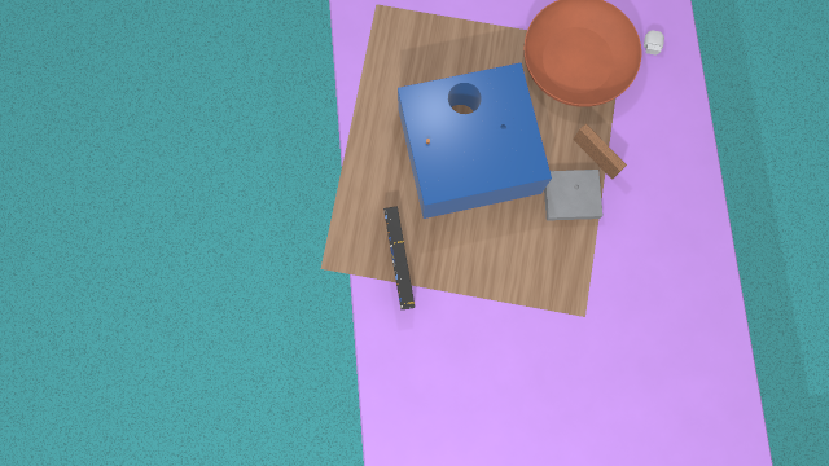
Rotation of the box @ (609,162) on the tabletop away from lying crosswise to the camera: 48°
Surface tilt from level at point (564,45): 0°
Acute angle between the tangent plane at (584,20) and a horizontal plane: 30°
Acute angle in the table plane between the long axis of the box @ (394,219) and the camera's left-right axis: 80°
